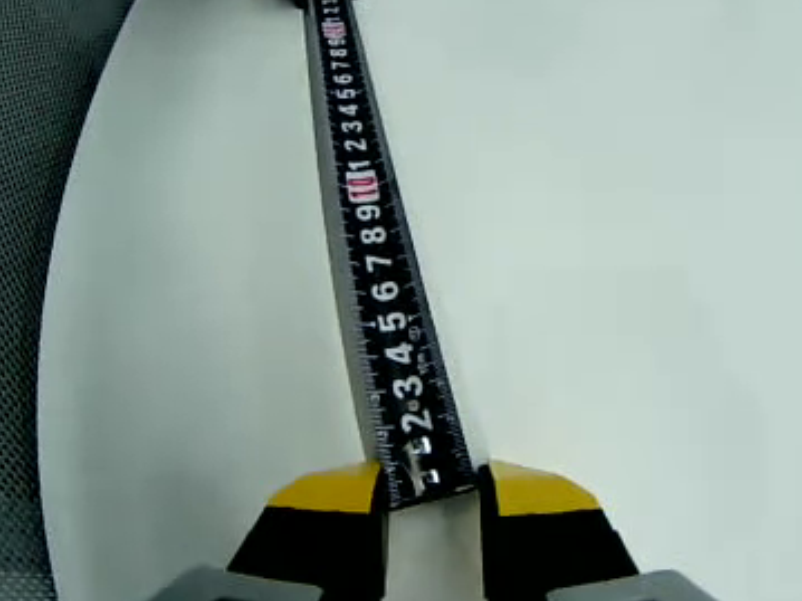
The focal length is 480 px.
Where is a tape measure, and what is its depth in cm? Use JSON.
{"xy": [409, 418], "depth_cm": 12.3}
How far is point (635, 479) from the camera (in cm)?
12.4
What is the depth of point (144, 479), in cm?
12.2
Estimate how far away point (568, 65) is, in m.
0.212
